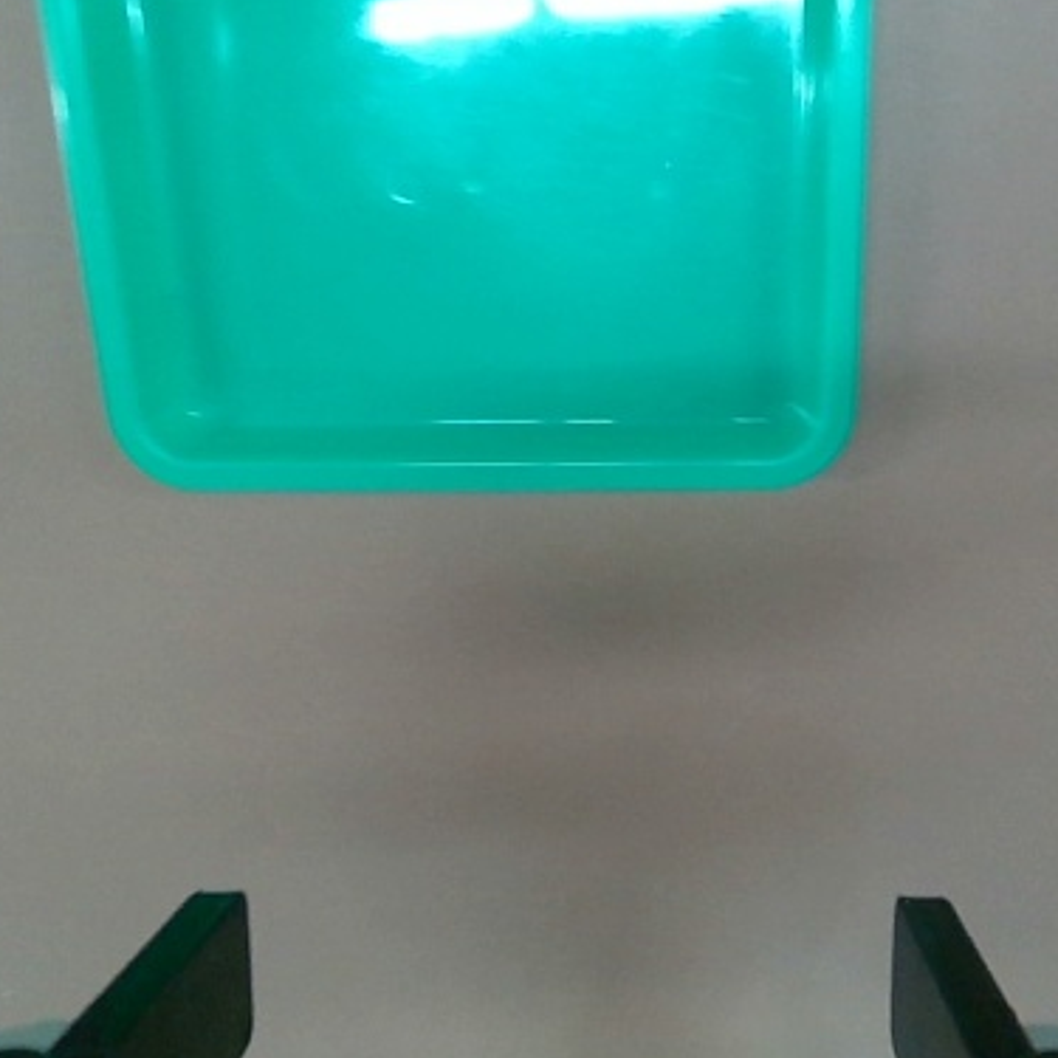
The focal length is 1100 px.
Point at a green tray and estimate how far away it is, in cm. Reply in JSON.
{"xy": [461, 131], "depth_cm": 47.2}
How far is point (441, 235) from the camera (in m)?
0.48
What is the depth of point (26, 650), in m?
0.55
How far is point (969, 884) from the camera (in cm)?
57.4
